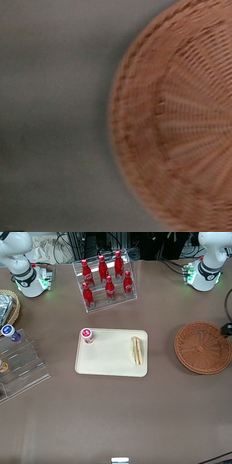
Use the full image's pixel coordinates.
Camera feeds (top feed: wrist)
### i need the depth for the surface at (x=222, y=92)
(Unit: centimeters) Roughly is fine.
48

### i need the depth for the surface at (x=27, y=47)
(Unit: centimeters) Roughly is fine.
54

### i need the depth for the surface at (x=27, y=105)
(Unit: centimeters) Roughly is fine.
57

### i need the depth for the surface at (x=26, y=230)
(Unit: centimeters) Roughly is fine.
63

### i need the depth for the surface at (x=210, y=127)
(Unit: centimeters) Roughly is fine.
49

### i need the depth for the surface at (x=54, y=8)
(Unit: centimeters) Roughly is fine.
51

